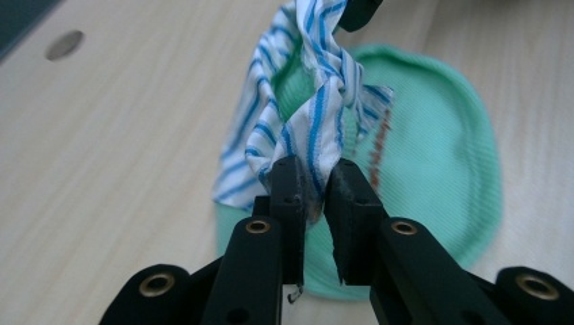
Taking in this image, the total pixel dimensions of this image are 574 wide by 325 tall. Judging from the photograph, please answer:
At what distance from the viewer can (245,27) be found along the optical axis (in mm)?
276

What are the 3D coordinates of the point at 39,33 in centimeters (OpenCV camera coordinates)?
(-31.5, -16.5, 37.2)

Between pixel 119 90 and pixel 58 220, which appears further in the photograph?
pixel 119 90

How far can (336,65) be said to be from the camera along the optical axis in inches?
4.53

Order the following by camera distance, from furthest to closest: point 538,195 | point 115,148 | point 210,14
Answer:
point 210,14 → point 115,148 → point 538,195

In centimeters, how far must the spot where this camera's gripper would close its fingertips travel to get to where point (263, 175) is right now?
1.9

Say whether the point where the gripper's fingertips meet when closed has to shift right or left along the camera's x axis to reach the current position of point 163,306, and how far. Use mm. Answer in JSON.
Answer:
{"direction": "left", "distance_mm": 32}

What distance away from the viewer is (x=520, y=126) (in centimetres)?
17.2

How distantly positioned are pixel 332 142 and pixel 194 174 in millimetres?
139

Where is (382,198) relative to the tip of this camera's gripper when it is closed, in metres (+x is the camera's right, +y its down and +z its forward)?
(0.046, 0.013, 0.058)

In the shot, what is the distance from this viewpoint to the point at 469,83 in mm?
192

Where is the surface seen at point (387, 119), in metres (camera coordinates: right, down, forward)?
(0.067, -0.028, 0.194)

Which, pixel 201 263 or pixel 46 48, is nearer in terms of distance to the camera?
pixel 201 263

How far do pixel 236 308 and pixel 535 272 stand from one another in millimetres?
59

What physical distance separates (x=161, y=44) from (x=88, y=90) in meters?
0.09

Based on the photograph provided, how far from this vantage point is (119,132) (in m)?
0.25

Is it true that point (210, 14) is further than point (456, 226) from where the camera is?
Yes

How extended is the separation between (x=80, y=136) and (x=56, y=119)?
0.05 m

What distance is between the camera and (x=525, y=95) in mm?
180

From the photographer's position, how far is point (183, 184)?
0.21 metres

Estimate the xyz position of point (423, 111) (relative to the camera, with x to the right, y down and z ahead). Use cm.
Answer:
(8.9, -3.3, 19.1)

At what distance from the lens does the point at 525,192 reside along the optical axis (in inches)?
6.11

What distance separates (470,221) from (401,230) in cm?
10.8

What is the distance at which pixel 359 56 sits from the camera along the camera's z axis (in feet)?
0.72

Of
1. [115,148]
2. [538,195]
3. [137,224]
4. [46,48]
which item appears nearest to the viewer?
[538,195]

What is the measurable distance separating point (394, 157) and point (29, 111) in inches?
13.80

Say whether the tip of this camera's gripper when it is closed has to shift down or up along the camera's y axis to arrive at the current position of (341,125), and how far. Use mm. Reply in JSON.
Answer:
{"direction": "up", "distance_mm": 21}
